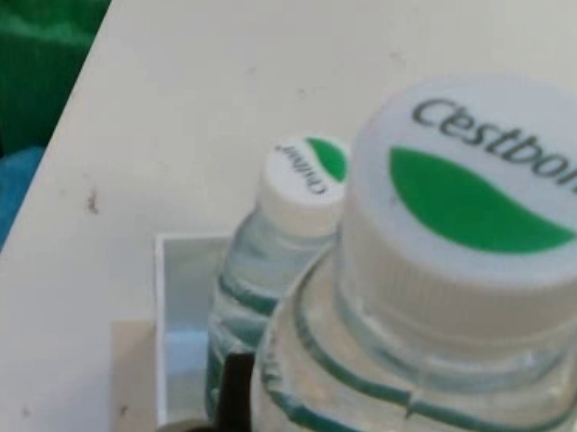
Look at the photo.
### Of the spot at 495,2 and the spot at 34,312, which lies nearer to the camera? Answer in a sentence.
The spot at 34,312 is nearer.

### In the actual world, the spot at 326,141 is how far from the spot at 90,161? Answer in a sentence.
The distance is about 27.6 cm.

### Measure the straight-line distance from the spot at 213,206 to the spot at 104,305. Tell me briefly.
Looks like 8.9 cm.

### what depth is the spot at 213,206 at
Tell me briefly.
Depth: 52.9 cm.

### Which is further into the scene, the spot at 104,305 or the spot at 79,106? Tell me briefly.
the spot at 79,106

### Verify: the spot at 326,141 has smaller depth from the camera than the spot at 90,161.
yes

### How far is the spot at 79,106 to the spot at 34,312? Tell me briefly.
Best guess: 15.3 cm.

